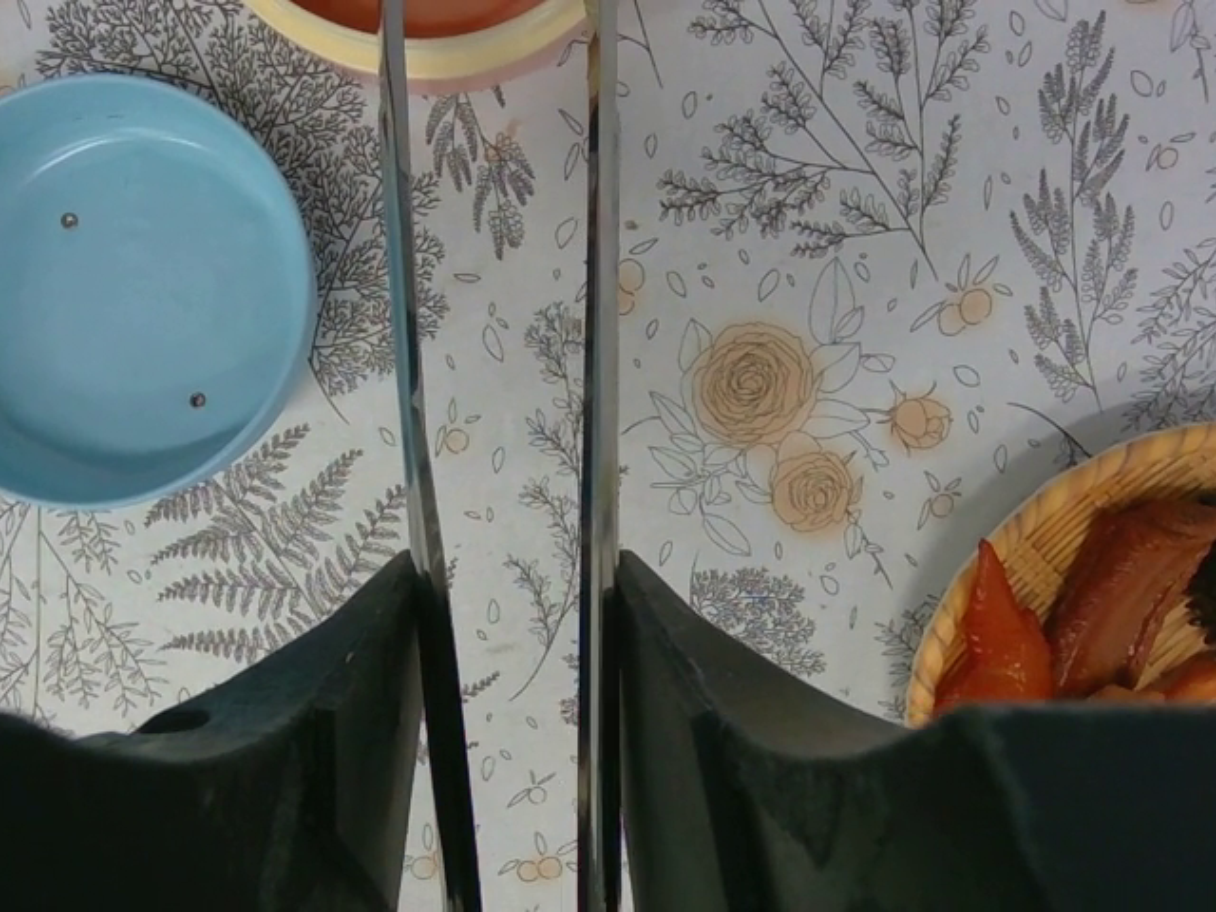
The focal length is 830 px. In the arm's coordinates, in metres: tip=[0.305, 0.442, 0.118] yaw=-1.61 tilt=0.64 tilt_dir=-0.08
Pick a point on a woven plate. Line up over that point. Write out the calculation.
Woven plate: pixel (1186, 460)
Where the gripper would land: (508, 441)
Gap right in the picture ≈ 0.204 m
Gap up in the picture ≈ -0.004 m
Picture right, in the arm's axes = (cos(yaw), sin(yaw)) = (cos(-1.61), sin(-1.61)) = (-0.039, -0.999)
Picture up, in the arm's axes = (-sin(yaw), cos(yaw)) = (0.999, -0.039)
Move = gap right * picture right + gap up * picture up = 0.204 * (-0.039, -0.999) + (-0.004) * (0.999, -0.039) = (-0.012, -0.204) m
Target = tip + move = (0.305, 0.442) + (-0.012, -0.204) = (0.293, 0.238) m
Distance to move = sqrt((-0.012)^2 + (-0.204)^2) = 0.204 m
Lined up before moving (within 0.02 m)? 0.204 >= 0.02, so no
